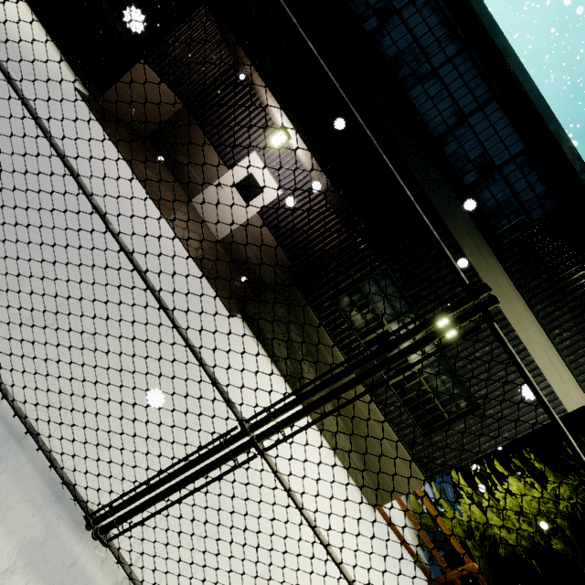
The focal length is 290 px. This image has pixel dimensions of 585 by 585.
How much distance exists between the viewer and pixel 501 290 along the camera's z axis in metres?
6.39

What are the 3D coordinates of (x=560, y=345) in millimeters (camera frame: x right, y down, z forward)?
(5851, 1146, 6379)

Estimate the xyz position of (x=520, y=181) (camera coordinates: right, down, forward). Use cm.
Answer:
(487, -237, 624)

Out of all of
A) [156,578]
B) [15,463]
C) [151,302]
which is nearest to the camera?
[15,463]

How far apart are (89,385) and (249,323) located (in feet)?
14.7

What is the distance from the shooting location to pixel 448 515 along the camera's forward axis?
9.41 m

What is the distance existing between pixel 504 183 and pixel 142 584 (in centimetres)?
829

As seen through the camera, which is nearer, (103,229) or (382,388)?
(103,229)

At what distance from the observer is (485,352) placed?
6.57m

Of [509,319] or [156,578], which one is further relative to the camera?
[509,319]

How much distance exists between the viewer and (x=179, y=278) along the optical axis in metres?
5.52

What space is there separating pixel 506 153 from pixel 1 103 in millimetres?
8809

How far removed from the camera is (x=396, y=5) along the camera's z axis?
6.14m

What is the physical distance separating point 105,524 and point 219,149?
8916mm

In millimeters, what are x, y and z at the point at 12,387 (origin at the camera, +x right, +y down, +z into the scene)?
(-1970, 665, 2057)

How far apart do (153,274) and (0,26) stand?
5.30 m

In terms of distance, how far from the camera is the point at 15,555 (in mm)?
1732

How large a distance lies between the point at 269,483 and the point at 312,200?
23.1 feet

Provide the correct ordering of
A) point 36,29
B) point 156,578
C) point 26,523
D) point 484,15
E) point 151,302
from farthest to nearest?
point 36,29, point 484,15, point 151,302, point 156,578, point 26,523

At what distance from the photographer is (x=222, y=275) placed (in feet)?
25.0

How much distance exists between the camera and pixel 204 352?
4793 millimetres

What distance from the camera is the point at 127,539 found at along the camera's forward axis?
227 cm
